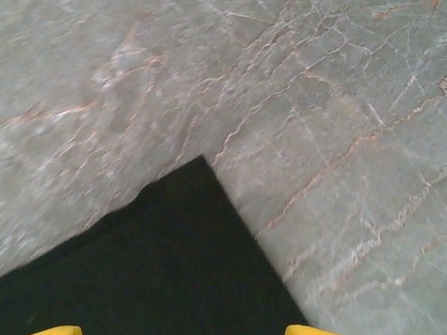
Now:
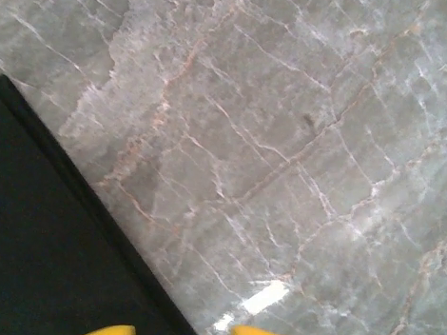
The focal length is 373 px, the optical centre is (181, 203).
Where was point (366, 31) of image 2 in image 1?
out of view
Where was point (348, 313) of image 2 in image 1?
out of view
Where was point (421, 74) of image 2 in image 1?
out of view
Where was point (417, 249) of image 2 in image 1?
out of view
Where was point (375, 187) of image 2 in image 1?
out of view
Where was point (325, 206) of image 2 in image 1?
out of view
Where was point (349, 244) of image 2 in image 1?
out of view
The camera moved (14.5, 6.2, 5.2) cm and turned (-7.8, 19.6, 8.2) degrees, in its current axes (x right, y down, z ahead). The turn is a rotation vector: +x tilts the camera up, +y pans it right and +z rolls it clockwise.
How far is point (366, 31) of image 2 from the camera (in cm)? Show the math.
Same point in image 1: out of view, so can't triangulate
Depth ≈ 13.8 cm
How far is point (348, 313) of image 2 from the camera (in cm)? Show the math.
Same point in image 1: out of view, so can't triangulate
Depth ≈ 14.9 cm
